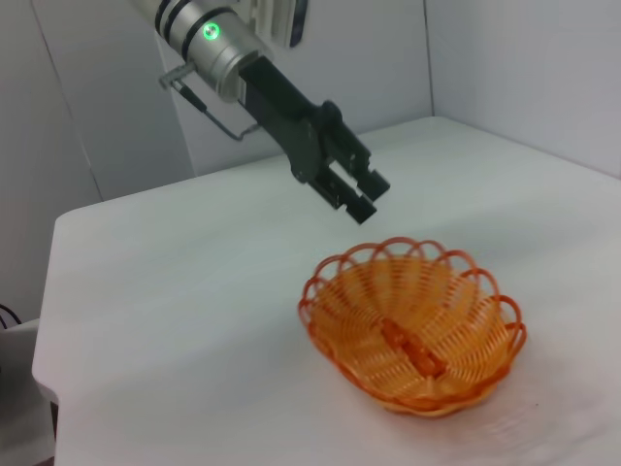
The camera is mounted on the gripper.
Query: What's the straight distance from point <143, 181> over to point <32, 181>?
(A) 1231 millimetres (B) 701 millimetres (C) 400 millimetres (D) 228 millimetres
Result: (D)
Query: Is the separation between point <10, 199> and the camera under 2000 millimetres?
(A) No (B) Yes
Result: (B)
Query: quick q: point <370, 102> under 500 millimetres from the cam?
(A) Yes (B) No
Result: (B)
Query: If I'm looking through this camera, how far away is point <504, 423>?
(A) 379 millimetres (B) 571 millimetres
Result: (A)
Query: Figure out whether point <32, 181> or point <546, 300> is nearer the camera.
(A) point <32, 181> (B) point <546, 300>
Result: (B)
